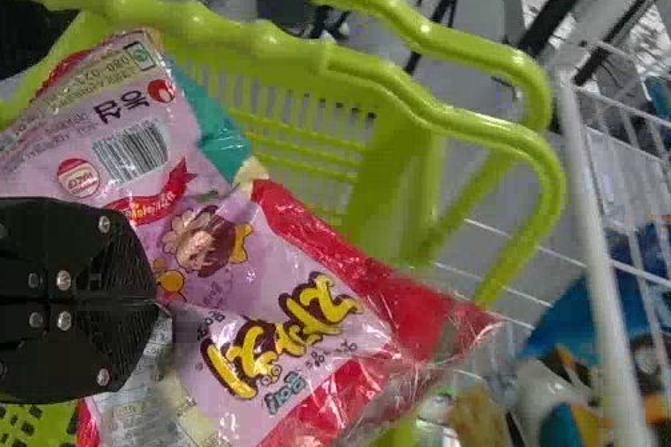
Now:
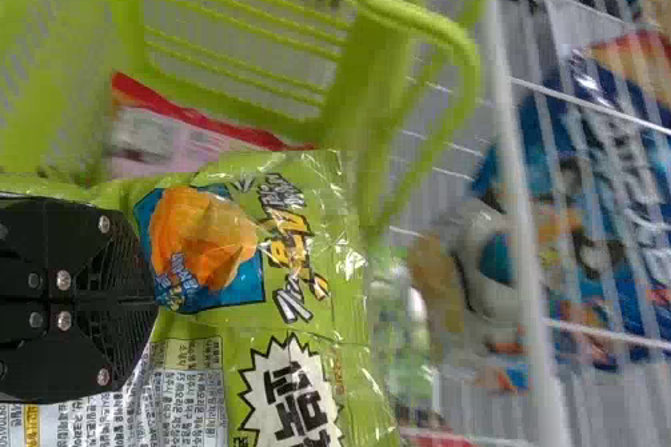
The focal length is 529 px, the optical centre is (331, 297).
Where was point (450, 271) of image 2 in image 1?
[505, 441]
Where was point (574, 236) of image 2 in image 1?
[661, 431]
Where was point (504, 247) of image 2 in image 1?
[572, 426]
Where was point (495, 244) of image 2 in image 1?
[560, 420]
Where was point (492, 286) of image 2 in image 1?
out of view
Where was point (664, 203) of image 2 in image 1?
out of view
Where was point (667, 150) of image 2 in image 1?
out of view
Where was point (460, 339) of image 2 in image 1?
out of view
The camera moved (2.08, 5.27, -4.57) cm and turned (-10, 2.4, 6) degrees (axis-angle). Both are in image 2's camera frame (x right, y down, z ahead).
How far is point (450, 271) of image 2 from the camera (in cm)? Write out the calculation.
Same point in image 1: (505, 441)
Lens distortion: small
Corrected for the turn = (505, 441) rotated by (10, -2.4, -6) degrees = (485, 328)
Parallax in y = 328 - 271 = 57 px
Pixels from centre = 328 - 297 = 31 px
Depth = (focal length * move down - pixels from centre * move ahead) / parallax = (529 * 5.27 - 31 * (-4.57)) / 57 = (2787.83 - (-141.67)) / 57 = 2929.5 / 57 = 51.4 cm
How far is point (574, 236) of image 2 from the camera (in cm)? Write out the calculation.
Same point in image 1: (661, 431)
Lens distortion: small
Corrected for the turn = (661, 431) rotated by (10, -2.4, -6) degrees = (631, 302)
Parallax in y = 302 - 236 = 66 px
Pixels from centre = 302 - 297 = 5 px
Depth = (focal length * move down - pixels from centre * move ahead) / parallax = (529 * 5.27 - 5 * (-4.57)) / 66 = (2787.83 - (-22.85)) / 66 = 2810.68 / 66 = 42.6 cm
